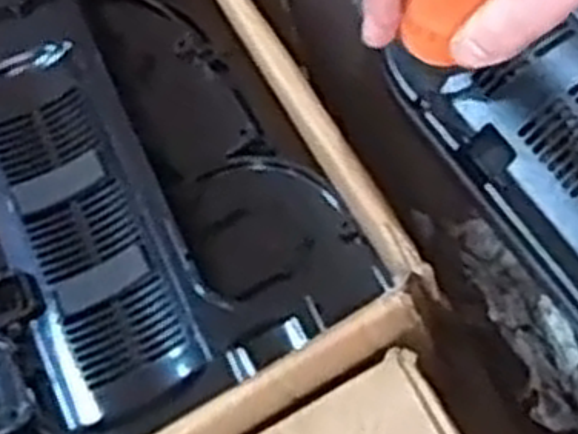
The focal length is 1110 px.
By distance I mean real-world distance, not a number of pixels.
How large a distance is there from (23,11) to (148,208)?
16.4 centimetres

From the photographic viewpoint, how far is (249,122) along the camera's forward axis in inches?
29.89

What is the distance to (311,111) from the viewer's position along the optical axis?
1.826 feet

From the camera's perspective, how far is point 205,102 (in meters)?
0.77

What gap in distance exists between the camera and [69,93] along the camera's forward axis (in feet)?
2.40

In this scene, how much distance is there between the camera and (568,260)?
0.55 m

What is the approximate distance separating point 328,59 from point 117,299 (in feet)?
0.61

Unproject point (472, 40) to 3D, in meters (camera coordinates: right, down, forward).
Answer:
(0.072, -0.069, 0.428)

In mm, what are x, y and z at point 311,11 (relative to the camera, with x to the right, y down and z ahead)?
(14, -123, 662)

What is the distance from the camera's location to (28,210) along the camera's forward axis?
2.326 feet

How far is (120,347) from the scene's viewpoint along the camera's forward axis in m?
0.67

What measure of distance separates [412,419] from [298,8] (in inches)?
10.24

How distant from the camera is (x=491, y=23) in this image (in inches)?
16.47

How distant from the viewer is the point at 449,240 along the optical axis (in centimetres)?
62.3

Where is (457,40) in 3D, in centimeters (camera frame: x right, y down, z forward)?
(6.7, -7.0, 43.3)

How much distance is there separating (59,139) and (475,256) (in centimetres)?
27.8

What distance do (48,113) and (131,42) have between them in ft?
0.30
